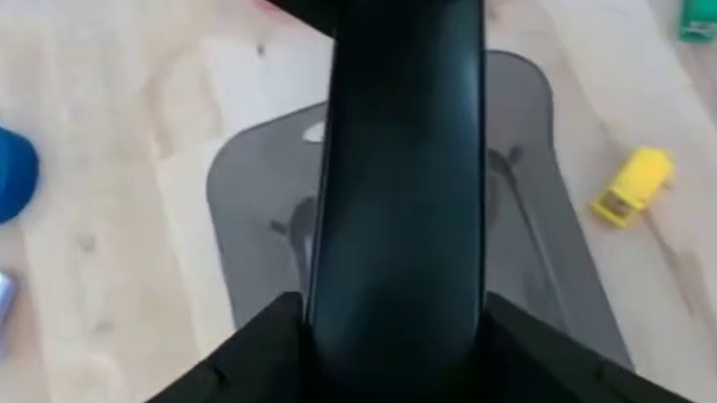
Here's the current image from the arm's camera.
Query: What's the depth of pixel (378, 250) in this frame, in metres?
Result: 0.09 m
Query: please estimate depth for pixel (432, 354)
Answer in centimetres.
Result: 9 cm
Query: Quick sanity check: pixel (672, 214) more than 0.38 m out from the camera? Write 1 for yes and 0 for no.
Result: 0
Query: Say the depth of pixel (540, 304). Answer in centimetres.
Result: 26 cm
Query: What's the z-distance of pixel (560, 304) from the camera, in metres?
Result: 0.26 m
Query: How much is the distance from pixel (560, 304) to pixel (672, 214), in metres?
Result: 0.07 m
